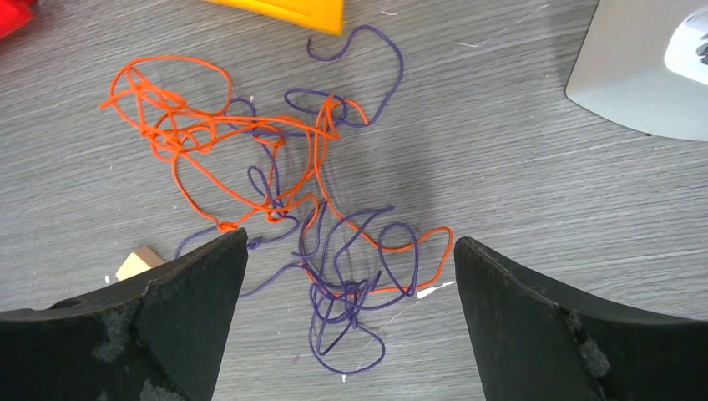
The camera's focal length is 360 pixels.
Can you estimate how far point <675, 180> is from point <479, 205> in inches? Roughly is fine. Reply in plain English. The Euclidean distance from point <479, 205> to point <675, 180> measures 4 in.
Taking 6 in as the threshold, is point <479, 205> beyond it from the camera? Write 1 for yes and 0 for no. 1
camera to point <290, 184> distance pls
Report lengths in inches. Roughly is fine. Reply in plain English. By my estimate, point <290, 184> is 9 in from the camera.
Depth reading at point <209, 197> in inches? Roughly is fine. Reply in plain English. Measured from the camera, point <209, 197> is 9 in away.
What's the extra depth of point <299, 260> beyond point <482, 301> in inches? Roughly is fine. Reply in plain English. How much farther point <299, 260> is than point <482, 301> from the camera: 5 in.
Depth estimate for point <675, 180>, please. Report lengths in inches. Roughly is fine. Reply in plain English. From the viewpoint of this photo, point <675, 180> is 8 in away.
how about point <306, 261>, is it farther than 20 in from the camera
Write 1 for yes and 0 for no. 0
